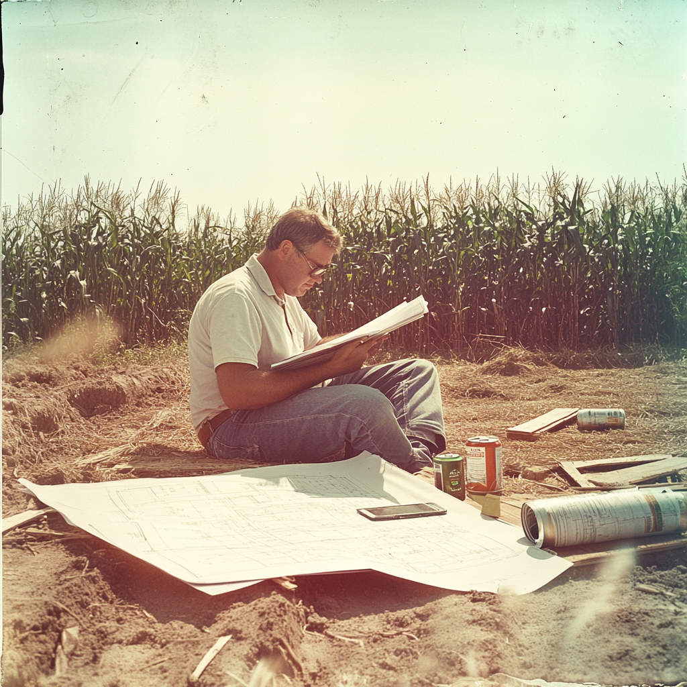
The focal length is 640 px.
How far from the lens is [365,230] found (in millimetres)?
7102

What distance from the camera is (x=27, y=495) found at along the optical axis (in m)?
2.03

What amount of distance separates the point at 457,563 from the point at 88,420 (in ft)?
9.80

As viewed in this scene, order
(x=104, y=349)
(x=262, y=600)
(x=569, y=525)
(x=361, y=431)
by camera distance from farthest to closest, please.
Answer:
(x=104, y=349), (x=361, y=431), (x=569, y=525), (x=262, y=600)

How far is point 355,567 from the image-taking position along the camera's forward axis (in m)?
1.45

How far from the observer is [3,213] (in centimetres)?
562

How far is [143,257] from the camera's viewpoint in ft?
21.4

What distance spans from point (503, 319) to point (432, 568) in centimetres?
557

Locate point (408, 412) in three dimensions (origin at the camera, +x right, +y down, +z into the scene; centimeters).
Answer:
(27, 29, 272)

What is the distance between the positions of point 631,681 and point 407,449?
4.48 feet

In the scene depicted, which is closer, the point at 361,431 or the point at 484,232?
the point at 361,431

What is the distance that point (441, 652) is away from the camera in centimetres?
124

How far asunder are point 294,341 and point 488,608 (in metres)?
1.78

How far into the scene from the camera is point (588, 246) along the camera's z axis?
6.75 m

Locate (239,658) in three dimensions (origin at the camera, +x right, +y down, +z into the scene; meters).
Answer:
(-0.20, 0.59, 1.20)

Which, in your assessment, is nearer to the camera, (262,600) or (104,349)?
(262,600)

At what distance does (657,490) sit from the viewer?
1.80 metres

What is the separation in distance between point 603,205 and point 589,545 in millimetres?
6004

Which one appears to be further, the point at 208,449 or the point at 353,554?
the point at 208,449

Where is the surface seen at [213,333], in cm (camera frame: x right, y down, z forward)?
(-50, -4, 245)

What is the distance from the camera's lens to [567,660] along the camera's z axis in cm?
121

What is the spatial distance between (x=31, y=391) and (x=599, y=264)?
5.54 m

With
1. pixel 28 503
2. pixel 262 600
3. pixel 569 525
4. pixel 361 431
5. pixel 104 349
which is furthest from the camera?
pixel 104 349
